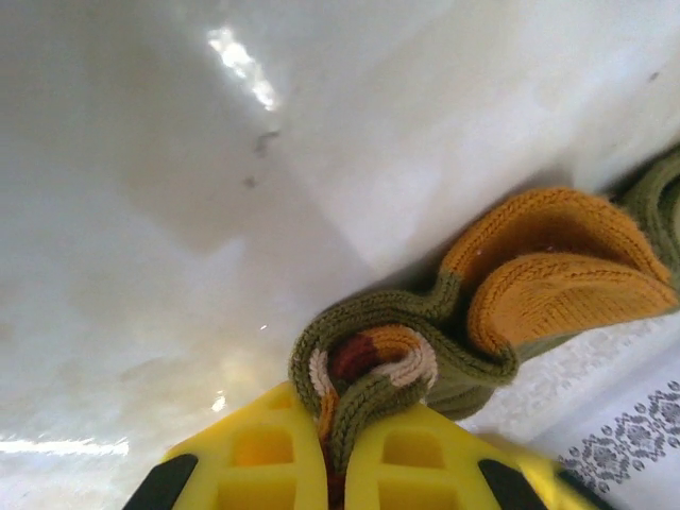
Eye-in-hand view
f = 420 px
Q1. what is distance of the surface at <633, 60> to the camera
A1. 7.4 cm.

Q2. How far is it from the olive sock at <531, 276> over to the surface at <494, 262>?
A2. 0.9 cm.

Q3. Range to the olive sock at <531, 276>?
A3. 8.6 cm.

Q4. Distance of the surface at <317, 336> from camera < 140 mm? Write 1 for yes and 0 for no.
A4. 1

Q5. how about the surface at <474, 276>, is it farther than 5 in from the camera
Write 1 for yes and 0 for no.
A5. 0

